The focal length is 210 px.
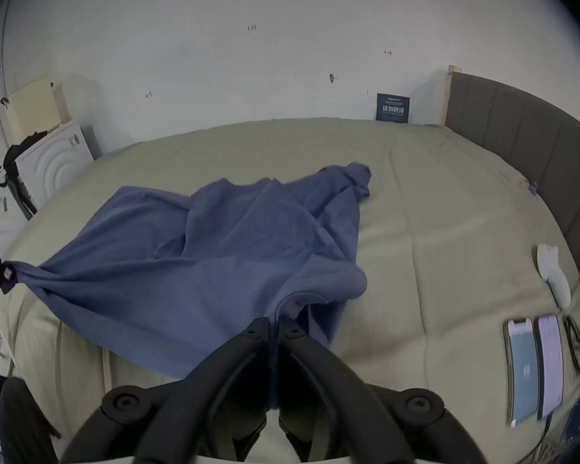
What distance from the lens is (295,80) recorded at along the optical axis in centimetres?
79.7

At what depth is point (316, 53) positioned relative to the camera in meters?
0.697

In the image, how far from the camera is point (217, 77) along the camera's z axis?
782mm

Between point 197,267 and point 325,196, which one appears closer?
point 197,267

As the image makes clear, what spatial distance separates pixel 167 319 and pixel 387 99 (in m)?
1.141

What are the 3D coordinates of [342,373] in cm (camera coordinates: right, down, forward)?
(2.0, 5.1, 6.2)

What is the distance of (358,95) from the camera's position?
0.816 meters

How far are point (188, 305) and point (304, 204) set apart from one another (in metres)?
0.188

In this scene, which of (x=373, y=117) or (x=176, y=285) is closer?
(x=176, y=285)

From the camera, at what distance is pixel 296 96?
0.847m

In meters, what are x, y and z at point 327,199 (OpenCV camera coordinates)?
(0.053, -0.045, 0.285)

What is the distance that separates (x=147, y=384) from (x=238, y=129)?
2.721ft

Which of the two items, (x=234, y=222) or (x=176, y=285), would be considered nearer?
(x=176, y=285)

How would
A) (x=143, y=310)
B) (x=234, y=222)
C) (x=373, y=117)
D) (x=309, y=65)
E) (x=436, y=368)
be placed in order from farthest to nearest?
(x=373, y=117) > (x=309, y=65) > (x=234, y=222) > (x=143, y=310) > (x=436, y=368)

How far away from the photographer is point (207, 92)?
835 millimetres

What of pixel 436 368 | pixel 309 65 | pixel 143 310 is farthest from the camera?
pixel 309 65

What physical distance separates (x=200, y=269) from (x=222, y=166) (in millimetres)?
334

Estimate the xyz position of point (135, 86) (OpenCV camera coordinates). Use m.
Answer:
(-0.871, -0.850, 0.766)

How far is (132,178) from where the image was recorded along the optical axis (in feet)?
1.644

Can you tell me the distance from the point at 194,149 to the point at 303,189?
0.513 metres

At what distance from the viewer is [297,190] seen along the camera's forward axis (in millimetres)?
288

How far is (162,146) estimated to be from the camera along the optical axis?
71.8 centimetres

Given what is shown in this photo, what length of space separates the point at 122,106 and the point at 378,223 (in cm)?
150.1
